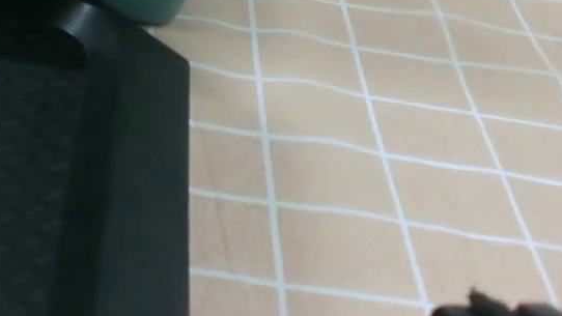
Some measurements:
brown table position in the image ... [456, 99]
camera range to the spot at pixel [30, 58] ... 0.407m
